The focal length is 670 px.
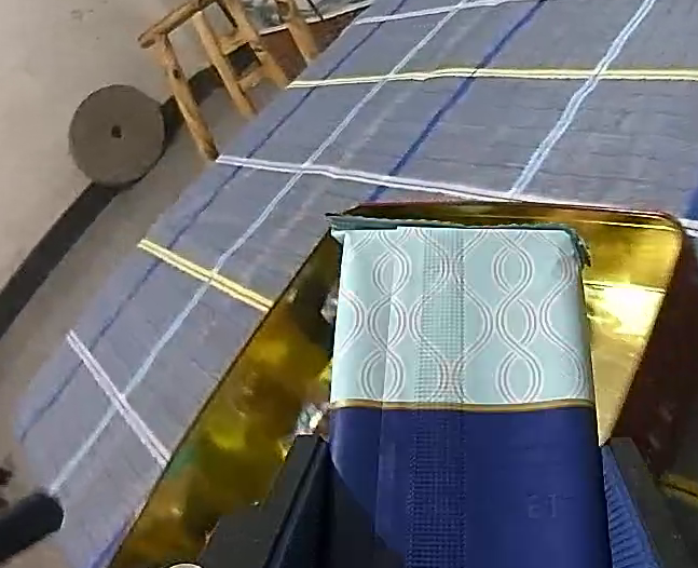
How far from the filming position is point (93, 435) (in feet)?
1.42

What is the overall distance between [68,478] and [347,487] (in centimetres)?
37.9

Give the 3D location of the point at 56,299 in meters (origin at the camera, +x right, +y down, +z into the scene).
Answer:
(-1.301, 0.069, 2.741)

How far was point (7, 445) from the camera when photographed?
2150mm

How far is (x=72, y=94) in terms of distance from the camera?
2.92 metres

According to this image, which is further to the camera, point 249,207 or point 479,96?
point 249,207

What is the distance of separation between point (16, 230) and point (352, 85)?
2.85 m

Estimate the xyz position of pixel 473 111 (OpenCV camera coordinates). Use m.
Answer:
(0.079, -0.113, 0.420)

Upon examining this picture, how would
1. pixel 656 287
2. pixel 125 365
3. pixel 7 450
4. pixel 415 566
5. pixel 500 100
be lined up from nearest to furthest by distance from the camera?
pixel 415 566 → pixel 656 287 → pixel 500 100 → pixel 125 365 → pixel 7 450

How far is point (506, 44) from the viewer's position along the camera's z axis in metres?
0.46

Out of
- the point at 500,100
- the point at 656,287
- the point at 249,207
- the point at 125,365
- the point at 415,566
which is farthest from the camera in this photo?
the point at 249,207

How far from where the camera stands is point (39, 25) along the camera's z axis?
2.72 meters

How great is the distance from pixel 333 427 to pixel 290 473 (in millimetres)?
16

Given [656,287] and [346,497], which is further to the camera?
[656,287]

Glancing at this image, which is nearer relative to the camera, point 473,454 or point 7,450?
point 473,454

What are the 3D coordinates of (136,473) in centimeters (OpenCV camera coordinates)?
(-13.0, 11.2, 37.4)

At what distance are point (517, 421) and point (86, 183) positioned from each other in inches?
129.19

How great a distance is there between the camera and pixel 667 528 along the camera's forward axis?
0.08 m

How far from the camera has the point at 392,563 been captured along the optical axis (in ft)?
0.34

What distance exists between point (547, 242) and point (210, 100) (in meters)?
3.27

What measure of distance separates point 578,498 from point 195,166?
108.22 inches

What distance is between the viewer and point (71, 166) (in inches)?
118.29

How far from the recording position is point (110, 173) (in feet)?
9.75
